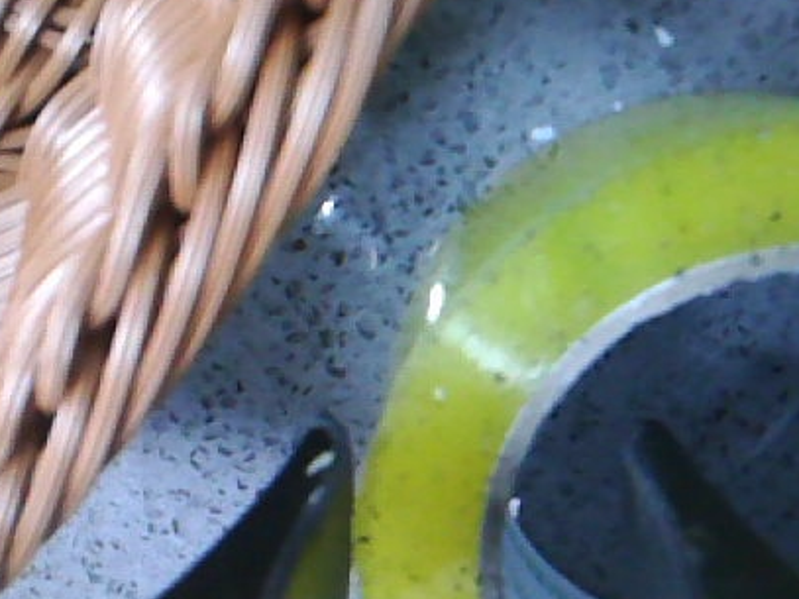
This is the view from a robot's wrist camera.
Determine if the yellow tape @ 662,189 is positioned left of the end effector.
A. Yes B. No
B. No
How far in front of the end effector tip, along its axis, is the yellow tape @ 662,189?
9 mm.
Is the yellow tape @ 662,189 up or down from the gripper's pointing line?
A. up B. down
A. up
